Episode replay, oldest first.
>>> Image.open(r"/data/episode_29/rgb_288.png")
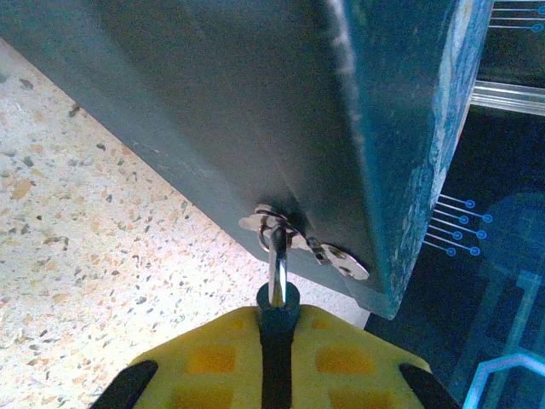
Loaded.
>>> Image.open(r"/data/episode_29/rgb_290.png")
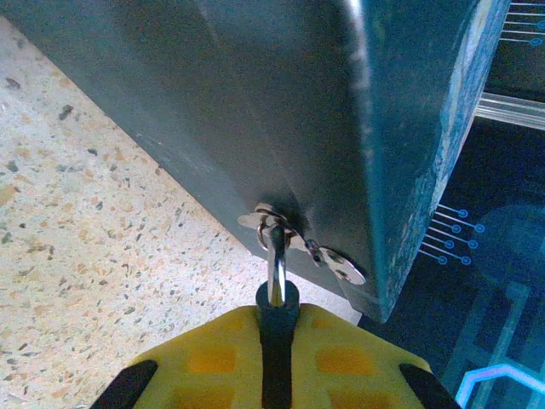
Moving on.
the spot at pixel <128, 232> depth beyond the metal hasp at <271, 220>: 1 inch.
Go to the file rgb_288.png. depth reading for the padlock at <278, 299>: 3 inches.
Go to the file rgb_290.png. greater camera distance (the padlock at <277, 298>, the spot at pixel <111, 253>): The spot at pixel <111, 253>.
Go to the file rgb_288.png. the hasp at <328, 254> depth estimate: 3 inches.
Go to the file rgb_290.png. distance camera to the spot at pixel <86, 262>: 4 inches.
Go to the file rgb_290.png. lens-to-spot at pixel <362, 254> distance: 3 inches.
